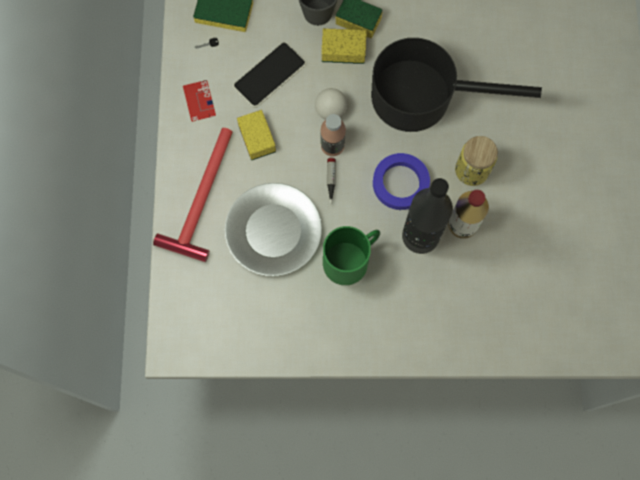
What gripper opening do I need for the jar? ~0.07 meters
